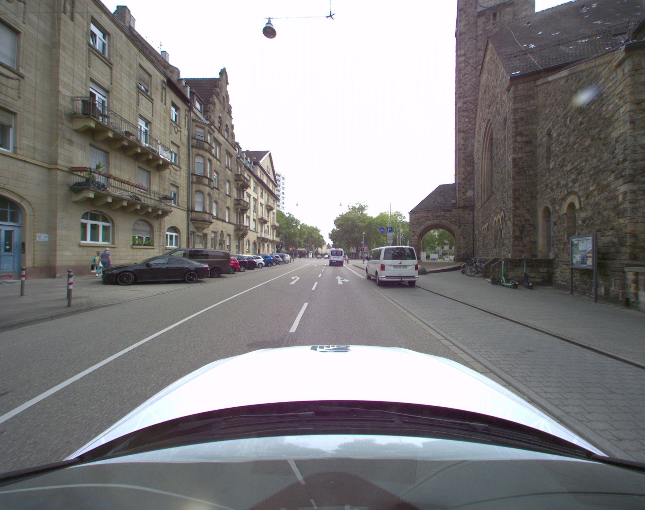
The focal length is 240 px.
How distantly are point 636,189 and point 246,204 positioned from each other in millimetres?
37143

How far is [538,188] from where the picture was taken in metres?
12.4

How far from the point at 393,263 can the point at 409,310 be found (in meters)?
4.94

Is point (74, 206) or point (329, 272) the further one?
point (329, 272)

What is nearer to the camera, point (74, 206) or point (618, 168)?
point (618, 168)

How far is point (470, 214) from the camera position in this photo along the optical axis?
27.6 m

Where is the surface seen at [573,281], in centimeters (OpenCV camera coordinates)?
(894, 98, 873)

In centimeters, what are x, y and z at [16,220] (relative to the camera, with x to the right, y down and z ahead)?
(-1441, -151, 1119)

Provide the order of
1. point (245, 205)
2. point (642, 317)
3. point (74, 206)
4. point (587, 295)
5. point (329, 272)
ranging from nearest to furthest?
point (642, 317), point (587, 295), point (74, 206), point (329, 272), point (245, 205)

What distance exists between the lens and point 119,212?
15287 millimetres

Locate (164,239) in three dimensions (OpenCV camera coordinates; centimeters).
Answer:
(-1343, -115, 1998)

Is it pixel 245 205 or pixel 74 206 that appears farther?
pixel 245 205

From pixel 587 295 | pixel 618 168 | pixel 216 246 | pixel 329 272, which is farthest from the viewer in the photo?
pixel 216 246

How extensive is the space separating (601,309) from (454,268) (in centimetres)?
1591

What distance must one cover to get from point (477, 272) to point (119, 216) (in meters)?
22.9

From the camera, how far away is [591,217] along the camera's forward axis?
26.1 feet

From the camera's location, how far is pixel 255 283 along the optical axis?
13619mm

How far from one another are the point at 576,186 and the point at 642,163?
2.57 meters

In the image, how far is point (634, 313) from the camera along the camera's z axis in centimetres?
561

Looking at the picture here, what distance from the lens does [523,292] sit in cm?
884

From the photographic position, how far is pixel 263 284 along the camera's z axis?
1293 cm

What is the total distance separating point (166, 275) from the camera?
40.6 ft

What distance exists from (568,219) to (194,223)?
27.1 m
